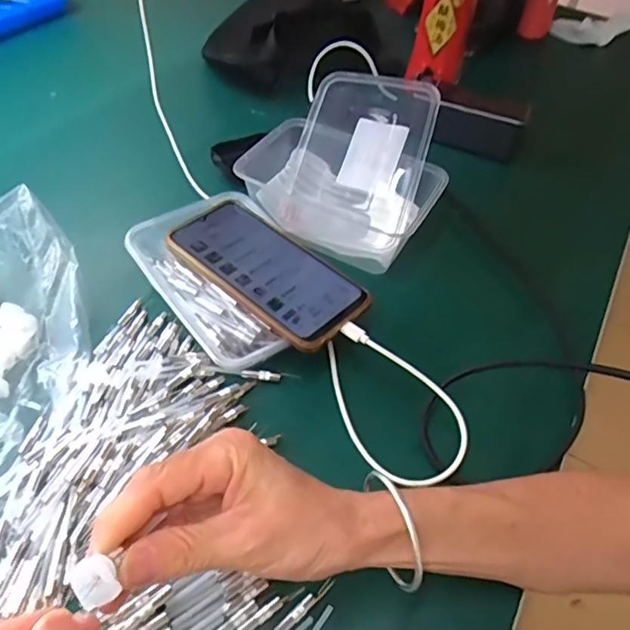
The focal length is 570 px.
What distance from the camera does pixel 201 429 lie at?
37.5 cm

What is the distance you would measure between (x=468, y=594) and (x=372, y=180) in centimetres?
36.4

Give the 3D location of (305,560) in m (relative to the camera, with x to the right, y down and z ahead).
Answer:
(-0.004, 0.112, 0.259)

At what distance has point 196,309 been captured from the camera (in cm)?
43.4

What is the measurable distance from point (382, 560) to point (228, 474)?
91mm

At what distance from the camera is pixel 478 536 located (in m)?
0.30

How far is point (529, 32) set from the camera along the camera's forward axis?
1.02 meters

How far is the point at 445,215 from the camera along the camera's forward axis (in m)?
0.60

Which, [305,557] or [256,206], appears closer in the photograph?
[305,557]

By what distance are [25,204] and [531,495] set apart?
0.41 m

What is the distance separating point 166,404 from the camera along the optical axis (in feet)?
1.27

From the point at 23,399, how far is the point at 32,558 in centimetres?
11.7

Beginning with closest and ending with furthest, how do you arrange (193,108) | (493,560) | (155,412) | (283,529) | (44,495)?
(283,529) → (493,560) → (44,495) → (155,412) → (193,108)

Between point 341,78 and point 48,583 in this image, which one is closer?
point 48,583

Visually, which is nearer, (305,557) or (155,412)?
(305,557)

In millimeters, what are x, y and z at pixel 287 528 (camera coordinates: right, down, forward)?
(-13, 97, 258)

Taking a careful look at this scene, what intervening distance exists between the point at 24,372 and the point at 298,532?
10.18 inches

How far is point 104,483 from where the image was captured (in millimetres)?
345

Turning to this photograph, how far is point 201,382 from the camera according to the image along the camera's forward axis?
410 mm

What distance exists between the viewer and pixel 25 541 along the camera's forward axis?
324mm

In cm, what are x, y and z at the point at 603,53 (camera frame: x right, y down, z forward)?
(49.1, -44.5, 96.5)

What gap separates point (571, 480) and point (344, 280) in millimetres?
208

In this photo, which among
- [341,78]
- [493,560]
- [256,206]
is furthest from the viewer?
[341,78]
